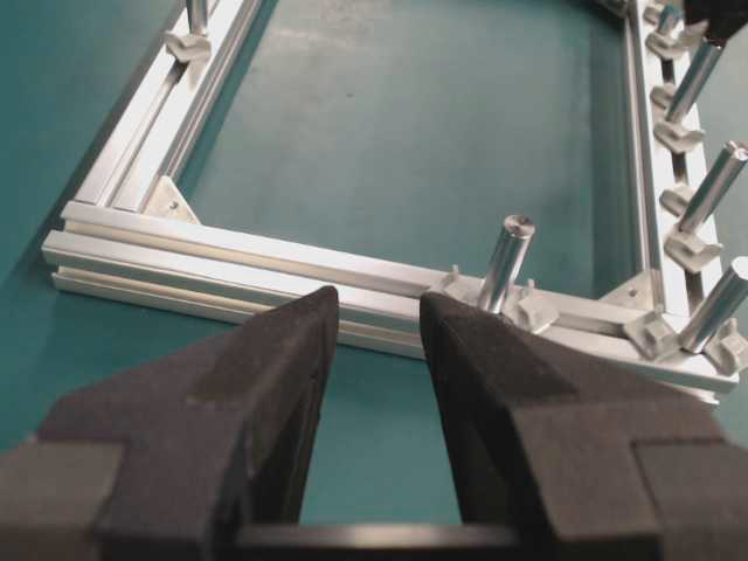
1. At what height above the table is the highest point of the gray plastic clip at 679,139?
4 cm
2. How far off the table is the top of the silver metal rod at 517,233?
8 cm
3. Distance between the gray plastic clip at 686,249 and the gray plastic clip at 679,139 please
8 cm
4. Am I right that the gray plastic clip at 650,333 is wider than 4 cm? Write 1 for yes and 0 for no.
0
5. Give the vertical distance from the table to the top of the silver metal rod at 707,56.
8 cm
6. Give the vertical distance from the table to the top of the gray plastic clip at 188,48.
4 cm
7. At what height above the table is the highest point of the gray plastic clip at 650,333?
3 cm
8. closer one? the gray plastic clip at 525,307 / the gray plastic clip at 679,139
the gray plastic clip at 525,307
